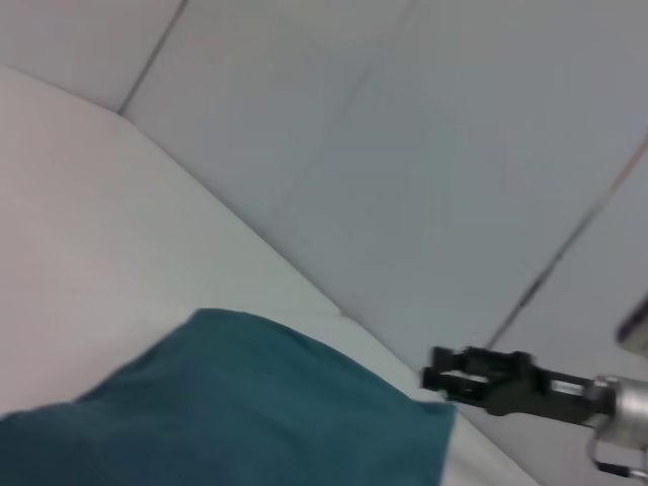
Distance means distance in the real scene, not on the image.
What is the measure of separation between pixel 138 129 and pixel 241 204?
265mm

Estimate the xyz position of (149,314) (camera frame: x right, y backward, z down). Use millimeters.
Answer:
(-139, -512, 56)

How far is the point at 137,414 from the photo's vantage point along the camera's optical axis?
1.135 feet

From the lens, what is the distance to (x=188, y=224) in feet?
2.67

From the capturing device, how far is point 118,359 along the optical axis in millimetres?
420

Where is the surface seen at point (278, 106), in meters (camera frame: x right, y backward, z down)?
(-0.065, -1.031, -0.235)

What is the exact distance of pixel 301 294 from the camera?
0.86 meters

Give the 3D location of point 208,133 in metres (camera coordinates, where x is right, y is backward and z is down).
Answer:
(-0.194, -1.091, -0.202)

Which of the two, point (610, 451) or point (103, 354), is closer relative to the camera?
point (103, 354)

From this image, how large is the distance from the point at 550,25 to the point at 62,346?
2.432ft

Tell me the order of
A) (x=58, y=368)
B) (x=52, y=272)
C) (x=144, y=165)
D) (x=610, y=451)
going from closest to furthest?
(x=58, y=368), (x=52, y=272), (x=610, y=451), (x=144, y=165)

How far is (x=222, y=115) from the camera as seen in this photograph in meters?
1.08

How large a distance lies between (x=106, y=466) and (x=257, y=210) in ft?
2.48

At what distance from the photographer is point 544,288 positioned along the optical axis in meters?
0.81

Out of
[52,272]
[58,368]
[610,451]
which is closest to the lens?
[58,368]

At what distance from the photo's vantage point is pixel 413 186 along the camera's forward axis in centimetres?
90.4

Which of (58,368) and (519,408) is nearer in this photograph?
(58,368)

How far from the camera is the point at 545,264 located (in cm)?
80.7

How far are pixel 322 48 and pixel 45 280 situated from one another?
679 mm

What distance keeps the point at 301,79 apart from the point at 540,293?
0.51 m

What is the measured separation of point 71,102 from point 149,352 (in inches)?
27.93

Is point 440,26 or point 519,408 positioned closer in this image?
point 519,408

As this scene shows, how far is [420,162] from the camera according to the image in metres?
0.90
